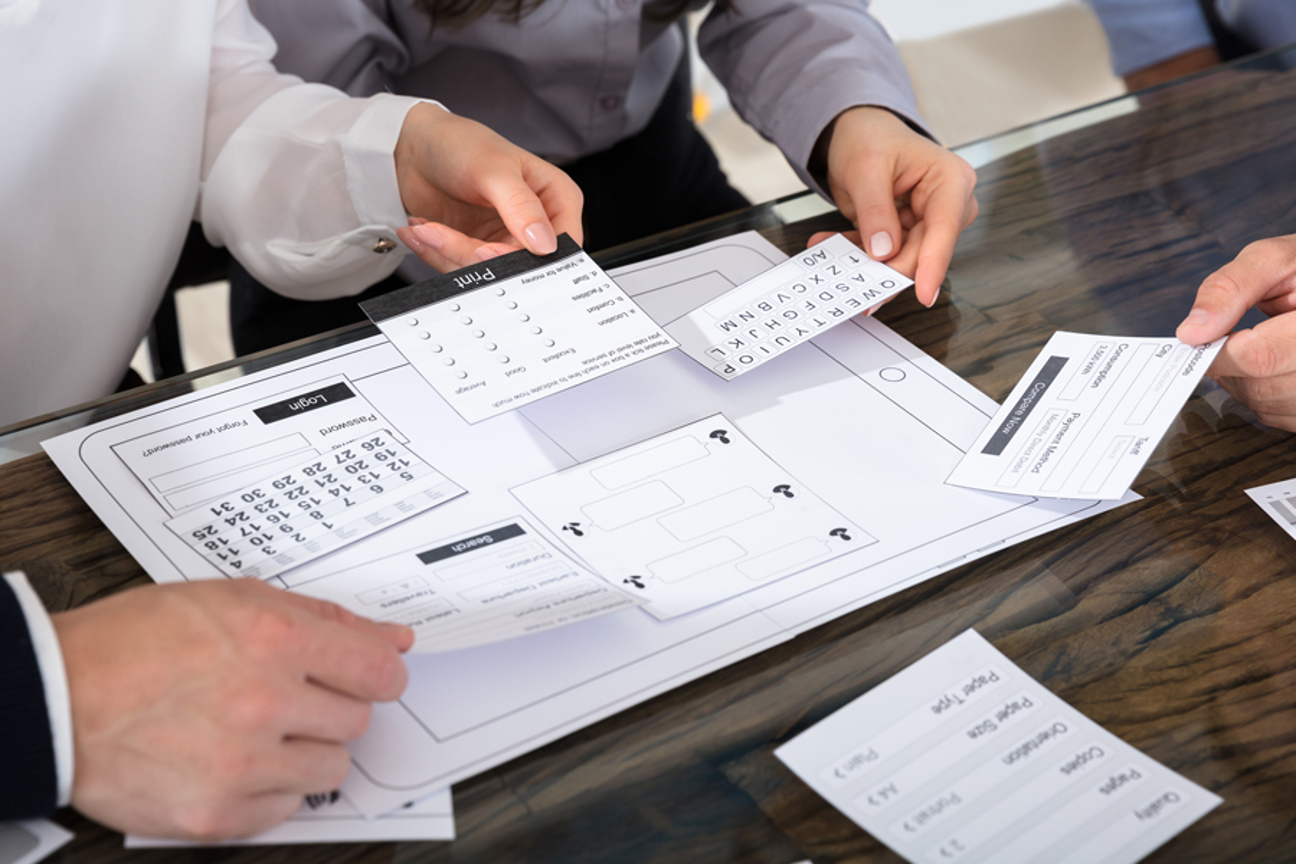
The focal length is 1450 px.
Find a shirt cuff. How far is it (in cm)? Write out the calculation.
Location: (378, 160)
Edges: (372, 223), (385, 94)
Size in pixels = sqrt((385 - 372)**2 + (223 - 94)**2) = 130 px
Actual size ~ 7.4 cm
Depth = focal length * actual size / size in pixels = 1450 * 7.4 / 130 = 82.5 cm
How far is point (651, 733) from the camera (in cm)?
56.2
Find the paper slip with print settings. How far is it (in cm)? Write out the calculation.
Location: (516, 330)
Edges: (386, 336), (654, 321)
Size in pixels = sqrt((654 - 386)**2 + (336 - 321)**2) = 268 px
Actual size ~ 12.7 cm
Depth = focal length * actual size / size in pixels = 1450 * 12.7 / 268 = 68.7 cm
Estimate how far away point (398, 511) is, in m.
0.636
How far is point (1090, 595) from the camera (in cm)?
62.1
